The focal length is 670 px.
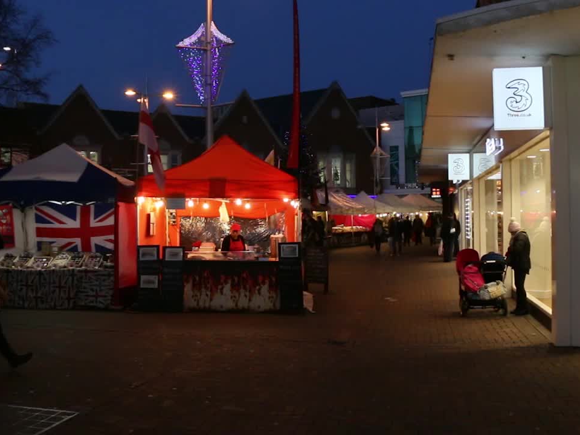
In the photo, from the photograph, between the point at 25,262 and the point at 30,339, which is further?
the point at 25,262

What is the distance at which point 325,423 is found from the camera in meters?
5.79

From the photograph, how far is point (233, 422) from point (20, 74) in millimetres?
24518

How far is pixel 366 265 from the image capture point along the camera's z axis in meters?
24.3

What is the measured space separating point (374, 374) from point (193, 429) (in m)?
2.63

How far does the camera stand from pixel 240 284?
12426 millimetres

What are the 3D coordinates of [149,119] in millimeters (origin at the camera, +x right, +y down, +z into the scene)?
(-2713, -1885, 13002)

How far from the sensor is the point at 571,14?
7335 millimetres

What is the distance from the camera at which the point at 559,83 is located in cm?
877

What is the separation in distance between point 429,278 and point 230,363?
11.6 meters

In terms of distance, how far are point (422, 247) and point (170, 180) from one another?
26189 millimetres

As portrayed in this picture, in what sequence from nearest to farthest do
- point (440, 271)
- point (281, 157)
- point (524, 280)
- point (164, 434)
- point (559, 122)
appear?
1. point (164, 434)
2. point (559, 122)
3. point (524, 280)
4. point (440, 271)
5. point (281, 157)

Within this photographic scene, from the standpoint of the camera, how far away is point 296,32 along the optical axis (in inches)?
618

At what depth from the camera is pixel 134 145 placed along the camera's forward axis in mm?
42650

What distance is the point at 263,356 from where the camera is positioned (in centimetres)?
857

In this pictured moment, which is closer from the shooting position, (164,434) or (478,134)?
(164,434)

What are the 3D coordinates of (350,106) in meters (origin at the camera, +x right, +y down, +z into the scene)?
(4.82, -8.84, 53.17)

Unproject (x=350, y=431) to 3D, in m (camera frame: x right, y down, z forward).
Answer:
(0.50, 1.78, 5.56)

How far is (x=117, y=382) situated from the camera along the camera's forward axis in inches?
285

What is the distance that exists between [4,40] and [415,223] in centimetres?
2441

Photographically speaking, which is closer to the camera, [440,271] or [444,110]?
[444,110]

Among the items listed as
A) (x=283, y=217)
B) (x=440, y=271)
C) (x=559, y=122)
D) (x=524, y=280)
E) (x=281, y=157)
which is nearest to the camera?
(x=559, y=122)

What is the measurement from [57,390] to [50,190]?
21.8 ft
